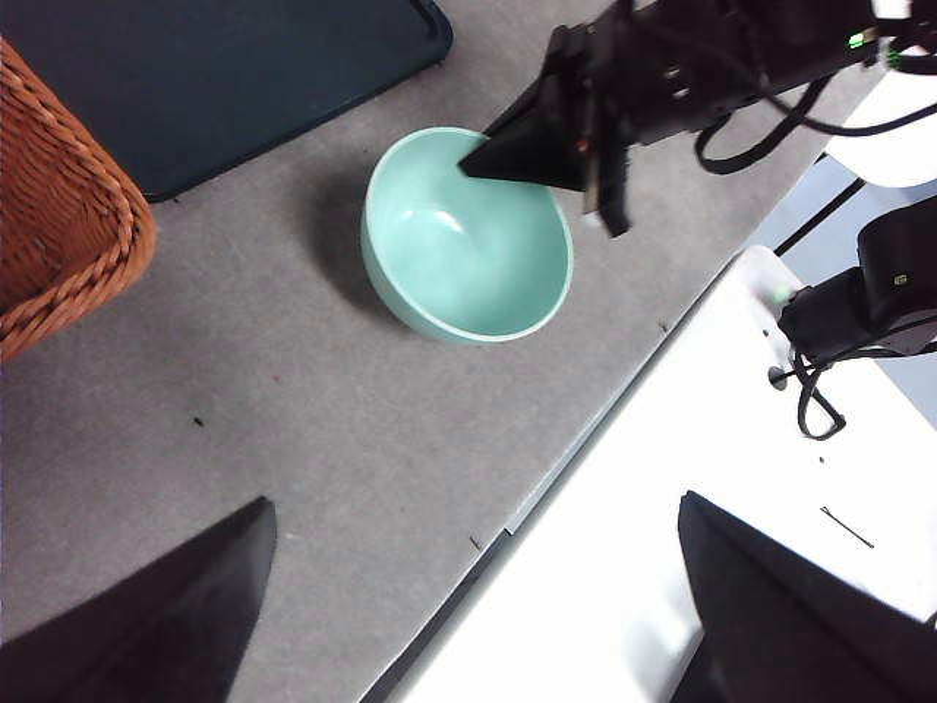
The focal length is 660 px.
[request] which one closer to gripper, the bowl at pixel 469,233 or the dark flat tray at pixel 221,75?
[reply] the bowl
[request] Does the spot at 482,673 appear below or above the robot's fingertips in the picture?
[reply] below
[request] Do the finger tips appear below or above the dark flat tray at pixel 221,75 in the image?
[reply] below
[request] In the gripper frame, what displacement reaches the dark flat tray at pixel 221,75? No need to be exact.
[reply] left: 152 millimeters, up: 86 millimeters, forward: 318 millimeters
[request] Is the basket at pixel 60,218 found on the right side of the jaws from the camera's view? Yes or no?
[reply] no
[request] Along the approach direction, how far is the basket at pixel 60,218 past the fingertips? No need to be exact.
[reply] 199 millimeters
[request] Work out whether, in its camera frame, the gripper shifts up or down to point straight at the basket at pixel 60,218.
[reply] up
